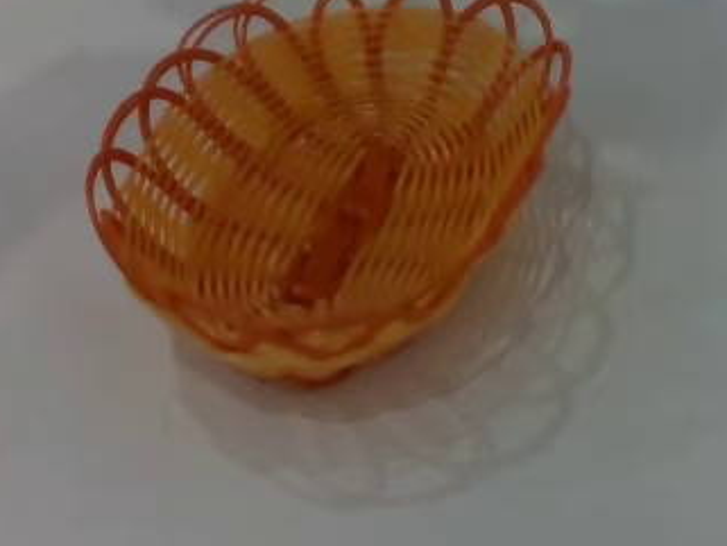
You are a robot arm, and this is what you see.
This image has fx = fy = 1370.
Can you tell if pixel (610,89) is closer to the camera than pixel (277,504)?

no

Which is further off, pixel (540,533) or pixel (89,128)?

pixel (89,128)

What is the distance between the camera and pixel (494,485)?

364 mm

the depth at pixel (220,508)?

366 mm

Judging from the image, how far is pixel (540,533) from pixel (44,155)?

243 mm

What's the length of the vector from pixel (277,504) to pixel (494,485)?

58 mm

